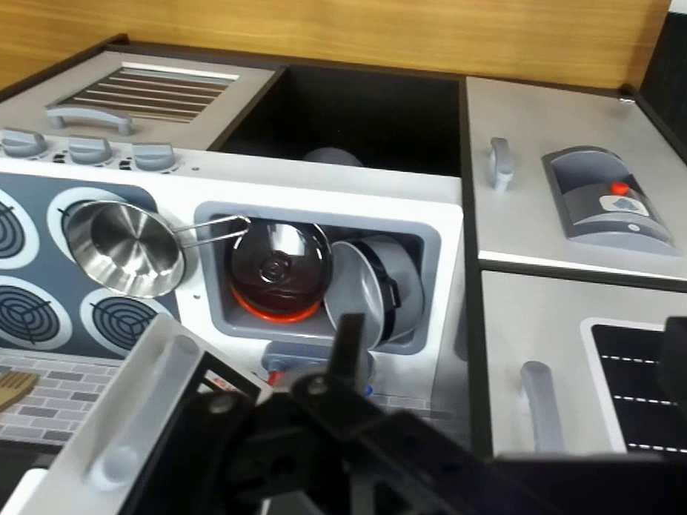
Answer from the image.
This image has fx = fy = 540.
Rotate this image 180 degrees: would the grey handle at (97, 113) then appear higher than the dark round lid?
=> no
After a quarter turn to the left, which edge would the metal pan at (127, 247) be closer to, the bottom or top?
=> bottom
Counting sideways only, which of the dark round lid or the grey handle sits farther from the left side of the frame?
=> the dark round lid
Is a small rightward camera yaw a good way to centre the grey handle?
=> no
